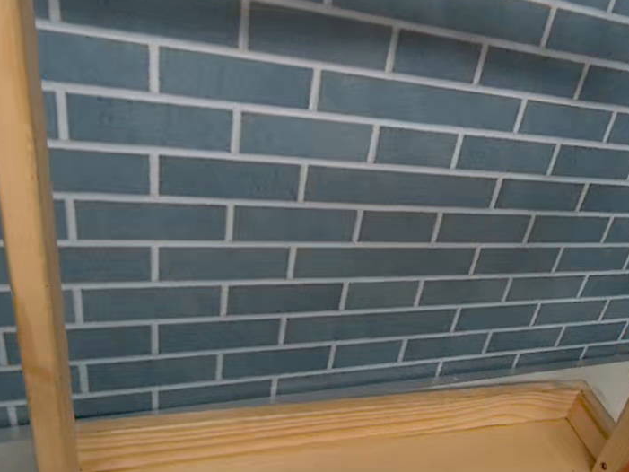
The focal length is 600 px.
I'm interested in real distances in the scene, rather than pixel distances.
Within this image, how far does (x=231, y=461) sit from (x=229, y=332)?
12.2 cm

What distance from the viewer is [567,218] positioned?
0.69m

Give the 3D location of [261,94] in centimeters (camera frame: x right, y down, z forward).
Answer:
(-3.7, -10.5, 52.6)

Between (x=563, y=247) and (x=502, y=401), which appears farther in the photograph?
(x=563, y=247)

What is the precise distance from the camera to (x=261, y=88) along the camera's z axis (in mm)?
522

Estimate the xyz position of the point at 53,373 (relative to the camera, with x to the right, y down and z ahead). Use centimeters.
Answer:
(-13.7, 7.2, 36.0)

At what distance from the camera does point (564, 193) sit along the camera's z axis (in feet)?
2.20

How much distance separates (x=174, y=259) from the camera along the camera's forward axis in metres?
0.57

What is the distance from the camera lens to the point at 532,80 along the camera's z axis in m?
0.58

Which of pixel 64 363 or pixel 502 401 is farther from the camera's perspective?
pixel 502 401

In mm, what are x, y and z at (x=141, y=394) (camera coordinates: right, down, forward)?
(-165, 151, 640)

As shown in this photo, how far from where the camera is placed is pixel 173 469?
54.8 centimetres

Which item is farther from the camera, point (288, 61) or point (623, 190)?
point (623, 190)

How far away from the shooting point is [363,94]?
54.5 cm

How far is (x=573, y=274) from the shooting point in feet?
2.44

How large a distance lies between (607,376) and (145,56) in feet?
2.20

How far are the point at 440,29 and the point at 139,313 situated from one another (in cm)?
35.9

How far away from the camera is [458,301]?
0.71 meters

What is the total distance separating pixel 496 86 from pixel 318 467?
1.256ft

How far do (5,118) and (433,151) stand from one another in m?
0.39

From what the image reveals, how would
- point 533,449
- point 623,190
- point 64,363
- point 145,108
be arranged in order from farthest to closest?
point 623,190 → point 533,449 → point 145,108 → point 64,363

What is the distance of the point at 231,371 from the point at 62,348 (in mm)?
299

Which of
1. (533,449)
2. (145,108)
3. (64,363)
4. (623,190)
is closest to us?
(64,363)
